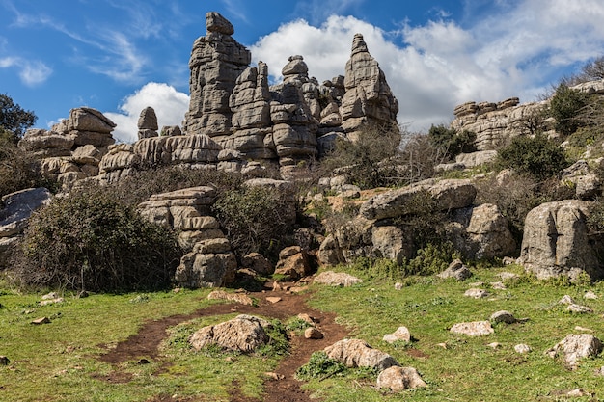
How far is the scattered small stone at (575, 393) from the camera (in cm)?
615.2
